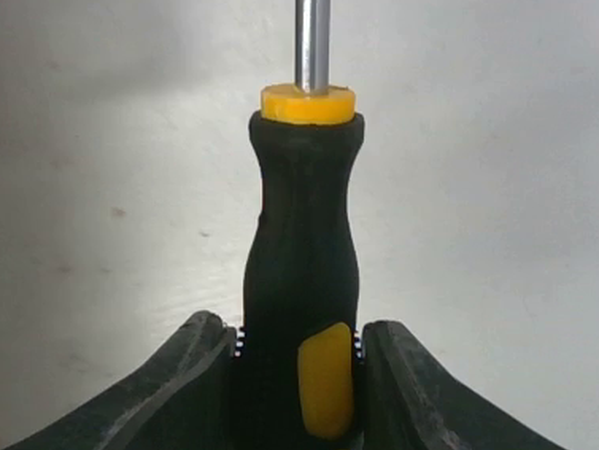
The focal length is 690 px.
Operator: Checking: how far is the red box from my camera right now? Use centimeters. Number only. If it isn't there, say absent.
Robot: absent
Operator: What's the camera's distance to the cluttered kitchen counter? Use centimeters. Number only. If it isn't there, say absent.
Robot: absent
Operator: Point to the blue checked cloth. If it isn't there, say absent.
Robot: absent
